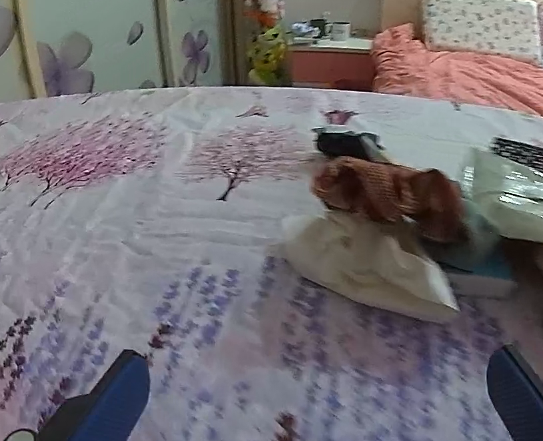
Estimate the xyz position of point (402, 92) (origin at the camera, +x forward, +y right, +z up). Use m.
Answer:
(1.345, 0.451, 0.458)

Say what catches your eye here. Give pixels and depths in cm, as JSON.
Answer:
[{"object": "brown wrapper", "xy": [383, 194], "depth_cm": 20.7}, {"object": "floral cloth", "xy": [190, 274], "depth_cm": 26.4}, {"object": "crumpled white bag", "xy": [376, 268], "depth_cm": 21.8}]

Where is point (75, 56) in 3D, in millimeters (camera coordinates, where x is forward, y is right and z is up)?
(1073, -604, 495)

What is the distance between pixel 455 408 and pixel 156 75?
5.510ft

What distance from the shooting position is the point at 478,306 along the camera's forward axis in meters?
0.226

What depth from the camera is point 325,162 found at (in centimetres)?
37.5

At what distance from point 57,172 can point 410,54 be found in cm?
162.7

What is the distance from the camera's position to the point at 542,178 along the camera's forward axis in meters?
0.230

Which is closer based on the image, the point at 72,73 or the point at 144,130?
the point at 144,130

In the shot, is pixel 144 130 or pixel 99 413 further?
pixel 144 130

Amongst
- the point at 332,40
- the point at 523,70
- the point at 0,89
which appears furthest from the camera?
the point at 332,40

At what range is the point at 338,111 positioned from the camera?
478mm

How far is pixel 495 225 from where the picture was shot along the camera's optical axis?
0.204 meters

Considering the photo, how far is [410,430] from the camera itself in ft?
0.551

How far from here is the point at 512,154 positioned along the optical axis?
255 mm

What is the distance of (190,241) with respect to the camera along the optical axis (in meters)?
0.291

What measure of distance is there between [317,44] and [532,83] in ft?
3.508

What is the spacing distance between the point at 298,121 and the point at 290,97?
87 mm
